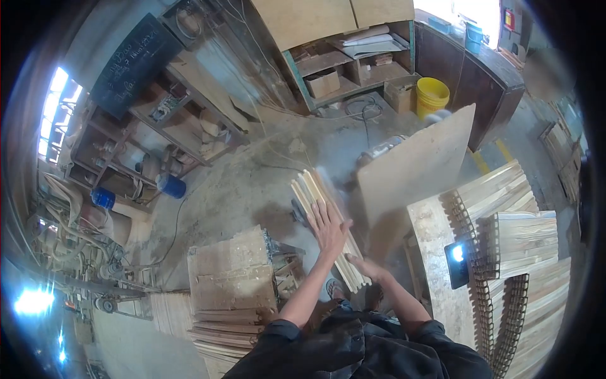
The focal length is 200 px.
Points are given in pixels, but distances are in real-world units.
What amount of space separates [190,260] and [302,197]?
2.710 feet

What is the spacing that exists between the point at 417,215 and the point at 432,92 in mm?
1526

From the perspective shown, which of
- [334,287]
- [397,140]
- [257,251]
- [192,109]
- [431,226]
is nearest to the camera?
[431,226]

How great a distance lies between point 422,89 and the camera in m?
1.29

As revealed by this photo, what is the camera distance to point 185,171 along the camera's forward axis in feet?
7.86

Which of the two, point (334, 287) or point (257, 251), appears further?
point (334, 287)

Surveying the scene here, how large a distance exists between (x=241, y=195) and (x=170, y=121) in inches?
45.09

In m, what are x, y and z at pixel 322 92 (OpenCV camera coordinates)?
(0.243, -1.054, 1.696)

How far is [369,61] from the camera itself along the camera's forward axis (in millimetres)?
1643

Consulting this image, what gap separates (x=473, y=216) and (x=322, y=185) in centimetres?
55.2

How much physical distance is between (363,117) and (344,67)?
1.837ft

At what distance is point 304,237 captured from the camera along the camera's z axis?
161.8 centimetres

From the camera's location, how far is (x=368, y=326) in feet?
1.16

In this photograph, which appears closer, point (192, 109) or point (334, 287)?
point (334, 287)

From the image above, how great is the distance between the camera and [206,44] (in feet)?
4.87

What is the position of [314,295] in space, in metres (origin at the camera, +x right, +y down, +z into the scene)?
(0.044, 0.245, 0.455)

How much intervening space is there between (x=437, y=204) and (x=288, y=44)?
1404 millimetres

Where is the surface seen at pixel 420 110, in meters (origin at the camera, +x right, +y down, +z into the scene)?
(1.160, -0.832, 1.414)

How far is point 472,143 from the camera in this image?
3.906 ft

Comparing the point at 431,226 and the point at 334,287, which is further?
the point at 334,287

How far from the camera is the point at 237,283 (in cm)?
84.9

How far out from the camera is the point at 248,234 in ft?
2.99

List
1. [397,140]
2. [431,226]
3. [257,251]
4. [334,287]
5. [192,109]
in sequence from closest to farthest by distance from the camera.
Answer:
[431,226]
[397,140]
[257,251]
[334,287]
[192,109]
